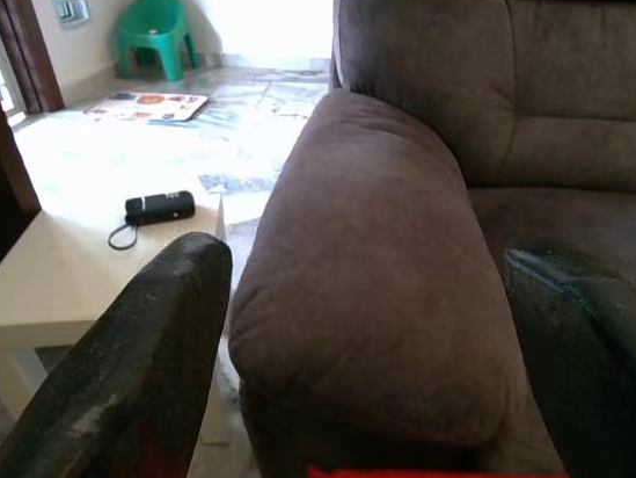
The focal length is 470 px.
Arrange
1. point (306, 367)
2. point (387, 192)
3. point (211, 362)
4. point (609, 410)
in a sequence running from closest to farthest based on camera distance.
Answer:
point (609, 410) → point (211, 362) → point (306, 367) → point (387, 192)

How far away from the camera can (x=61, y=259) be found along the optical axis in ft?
2.64

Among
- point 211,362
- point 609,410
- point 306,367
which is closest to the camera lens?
point 609,410

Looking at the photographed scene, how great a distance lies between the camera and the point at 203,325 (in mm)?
81

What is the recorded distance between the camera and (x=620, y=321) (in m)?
0.06

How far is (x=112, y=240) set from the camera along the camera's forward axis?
836 millimetres

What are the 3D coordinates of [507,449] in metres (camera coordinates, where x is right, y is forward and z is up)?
(0.178, 0.437, -0.197)

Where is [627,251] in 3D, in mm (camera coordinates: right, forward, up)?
(429, 635, -17)

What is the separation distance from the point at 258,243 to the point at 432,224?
0.18m

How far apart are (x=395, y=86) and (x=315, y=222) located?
1.433 feet

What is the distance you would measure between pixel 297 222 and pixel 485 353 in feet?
0.69

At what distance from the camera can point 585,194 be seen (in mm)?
800

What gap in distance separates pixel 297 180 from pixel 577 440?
49.9cm

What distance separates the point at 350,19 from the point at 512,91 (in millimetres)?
306

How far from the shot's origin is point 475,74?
0.77 metres

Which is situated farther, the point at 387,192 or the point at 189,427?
the point at 387,192

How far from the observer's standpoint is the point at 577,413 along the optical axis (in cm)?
7.1

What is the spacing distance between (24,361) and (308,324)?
0.60 metres

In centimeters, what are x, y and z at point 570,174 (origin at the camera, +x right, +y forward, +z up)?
(44.7, 81.0, 11.4)

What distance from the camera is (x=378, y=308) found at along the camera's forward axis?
381 mm

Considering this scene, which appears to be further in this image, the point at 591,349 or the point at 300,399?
the point at 300,399

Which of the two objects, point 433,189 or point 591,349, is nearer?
point 591,349

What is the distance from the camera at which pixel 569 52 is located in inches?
30.09
